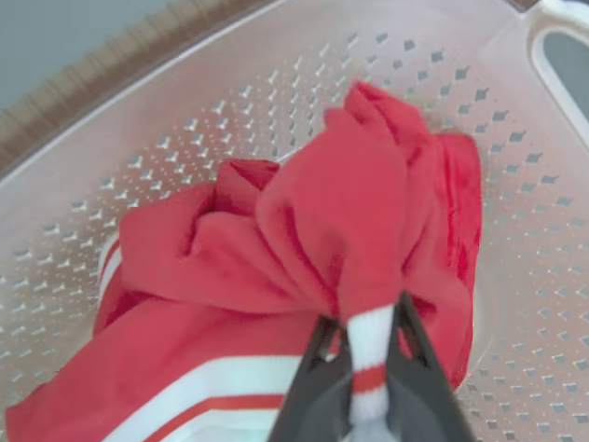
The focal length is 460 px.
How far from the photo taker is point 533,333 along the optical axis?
24.7 cm

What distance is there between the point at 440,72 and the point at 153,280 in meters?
0.142

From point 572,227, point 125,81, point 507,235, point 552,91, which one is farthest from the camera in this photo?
point 507,235

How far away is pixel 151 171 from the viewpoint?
0.552ft

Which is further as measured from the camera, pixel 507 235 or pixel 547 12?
pixel 507 235

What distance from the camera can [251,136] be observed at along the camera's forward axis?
0.192 meters

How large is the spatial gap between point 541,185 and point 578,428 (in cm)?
11.9

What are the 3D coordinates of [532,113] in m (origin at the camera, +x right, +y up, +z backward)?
(0.099, 0.046, -0.183)

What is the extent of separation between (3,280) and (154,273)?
0.063m

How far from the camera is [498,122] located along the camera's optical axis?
199 millimetres

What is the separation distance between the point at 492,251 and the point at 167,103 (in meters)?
0.200

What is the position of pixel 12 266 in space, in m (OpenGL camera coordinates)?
(-0.089, -0.014, -0.154)

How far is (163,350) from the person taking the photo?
0.120 m

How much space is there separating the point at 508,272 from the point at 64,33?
0.294 m

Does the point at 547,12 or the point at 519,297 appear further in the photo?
the point at 519,297

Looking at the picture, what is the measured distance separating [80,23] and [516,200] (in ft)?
0.868

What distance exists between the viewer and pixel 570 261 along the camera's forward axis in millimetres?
217

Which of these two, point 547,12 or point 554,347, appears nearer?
point 547,12

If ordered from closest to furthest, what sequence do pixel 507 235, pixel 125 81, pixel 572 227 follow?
pixel 125 81, pixel 572 227, pixel 507 235

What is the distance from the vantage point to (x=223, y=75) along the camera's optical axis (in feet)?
0.506

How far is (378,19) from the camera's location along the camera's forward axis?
164mm

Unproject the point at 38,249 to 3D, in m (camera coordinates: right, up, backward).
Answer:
(-0.082, -0.009, -0.158)

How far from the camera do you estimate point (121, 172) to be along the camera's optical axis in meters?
0.159
